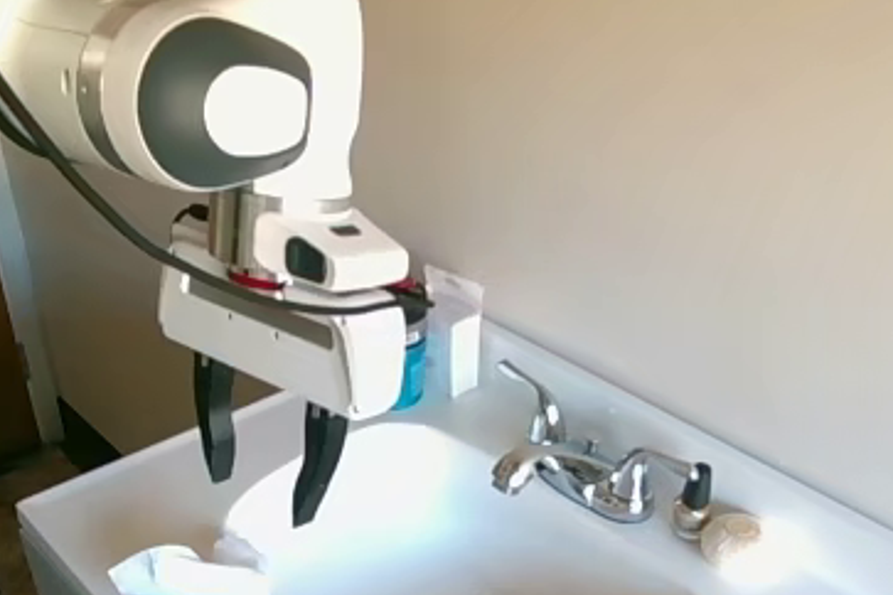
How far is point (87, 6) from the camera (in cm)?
50.5
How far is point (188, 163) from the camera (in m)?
0.490
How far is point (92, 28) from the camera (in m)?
0.492
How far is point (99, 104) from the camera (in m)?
0.486
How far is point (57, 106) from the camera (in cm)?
50.6
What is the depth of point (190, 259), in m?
0.654
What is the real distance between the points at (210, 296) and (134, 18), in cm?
20.7
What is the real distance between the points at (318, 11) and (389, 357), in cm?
19.9
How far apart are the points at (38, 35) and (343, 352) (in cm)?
23.1
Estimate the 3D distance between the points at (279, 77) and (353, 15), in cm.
8.6
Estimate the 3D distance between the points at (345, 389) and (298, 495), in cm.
9.9
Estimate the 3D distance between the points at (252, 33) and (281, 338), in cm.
18.8
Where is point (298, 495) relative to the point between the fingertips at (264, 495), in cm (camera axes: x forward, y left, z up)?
-4.0, -3.1, 0.3
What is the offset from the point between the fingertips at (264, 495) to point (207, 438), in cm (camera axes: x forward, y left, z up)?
0.7, 4.2, 4.0
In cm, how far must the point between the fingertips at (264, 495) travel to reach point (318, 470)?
6.8
